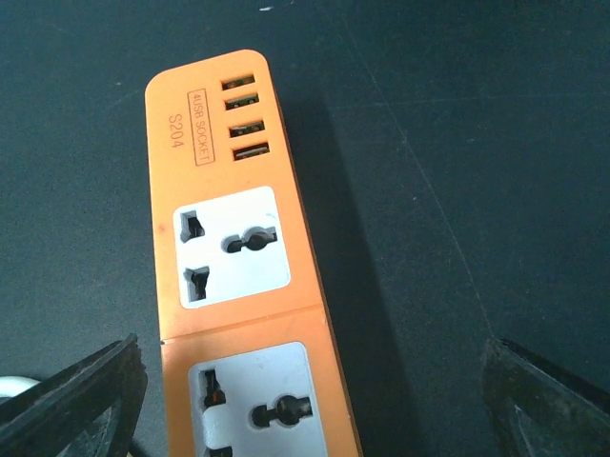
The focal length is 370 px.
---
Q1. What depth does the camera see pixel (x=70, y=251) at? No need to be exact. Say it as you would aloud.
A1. One hundred fifty-six millimetres

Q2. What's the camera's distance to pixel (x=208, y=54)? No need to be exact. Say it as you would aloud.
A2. One hundred eighty-eight millimetres

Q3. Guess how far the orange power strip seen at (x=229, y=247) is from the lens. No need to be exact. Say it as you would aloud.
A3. One hundred twenty-one millimetres

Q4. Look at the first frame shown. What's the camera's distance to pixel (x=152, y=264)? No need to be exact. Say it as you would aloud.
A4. One hundred forty-nine millimetres

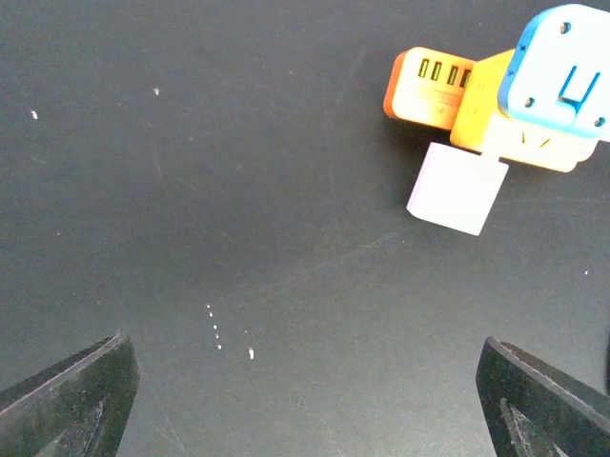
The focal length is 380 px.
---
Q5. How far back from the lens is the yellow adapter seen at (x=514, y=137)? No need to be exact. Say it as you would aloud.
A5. Two hundred eighteen millimetres

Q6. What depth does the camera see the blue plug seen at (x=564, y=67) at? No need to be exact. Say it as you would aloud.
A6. One hundred ninety-one millimetres

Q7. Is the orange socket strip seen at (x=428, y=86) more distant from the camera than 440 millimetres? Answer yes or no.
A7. No

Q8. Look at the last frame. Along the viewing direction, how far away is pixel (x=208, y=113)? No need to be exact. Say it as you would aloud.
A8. Two hundred eighty-six millimetres

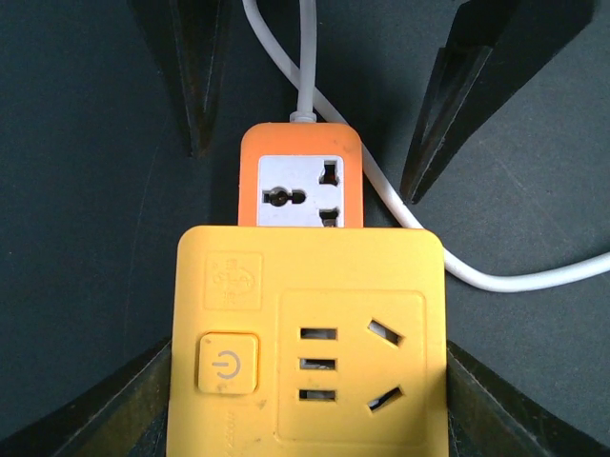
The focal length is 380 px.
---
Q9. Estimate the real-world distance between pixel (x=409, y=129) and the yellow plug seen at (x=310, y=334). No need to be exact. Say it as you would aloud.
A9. One hundred thirty-three millimetres

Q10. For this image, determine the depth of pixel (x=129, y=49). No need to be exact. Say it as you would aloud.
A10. One hundred ninety-three millimetres

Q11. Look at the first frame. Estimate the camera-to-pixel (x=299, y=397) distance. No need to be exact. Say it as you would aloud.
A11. Ninety-eight millimetres

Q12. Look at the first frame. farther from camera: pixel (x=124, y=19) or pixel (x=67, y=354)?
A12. Pixel (x=124, y=19)

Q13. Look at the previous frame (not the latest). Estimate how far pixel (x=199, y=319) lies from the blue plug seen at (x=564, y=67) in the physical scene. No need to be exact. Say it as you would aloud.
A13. Two hundred fifty-two millimetres

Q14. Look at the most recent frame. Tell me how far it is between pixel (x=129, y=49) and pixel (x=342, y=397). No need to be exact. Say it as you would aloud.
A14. Two hundred millimetres

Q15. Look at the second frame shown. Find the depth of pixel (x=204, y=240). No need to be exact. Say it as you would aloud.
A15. Two hundred fifty-eight millimetres

